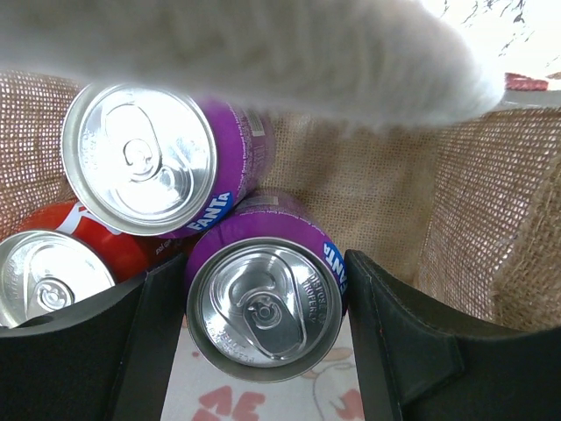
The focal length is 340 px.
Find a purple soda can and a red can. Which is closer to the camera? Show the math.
Purple soda can: at (266, 278), depth ≈ 11.2 cm
Red can: at (127, 254), depth ≈ 13.4 cm
Comparison: 11.2 < 13.4
Closer to the camera: purple soda can
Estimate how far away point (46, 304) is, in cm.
13.3
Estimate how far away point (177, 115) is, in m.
0.111
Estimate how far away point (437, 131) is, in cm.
21.0
